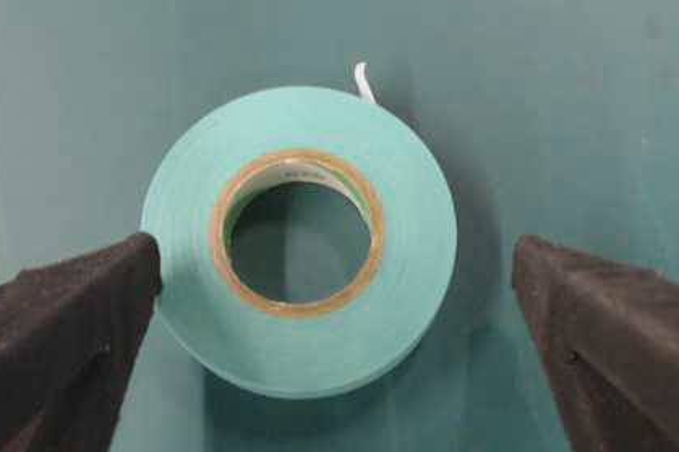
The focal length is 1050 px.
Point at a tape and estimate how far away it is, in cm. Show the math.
Location: (273, 138)
Opposite edges: (273, 89), (330, 395)
Size in pixels = √((330 - 273)² + (395 - 89)²) = 311 px
True size ≈ 5.4 cm
Depth = focal length · true size / size in pixels = 1050 · 5.4 / 311 = 18.2 cm
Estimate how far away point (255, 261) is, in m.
0.188
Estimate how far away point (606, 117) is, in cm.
19.4
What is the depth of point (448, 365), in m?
0.182
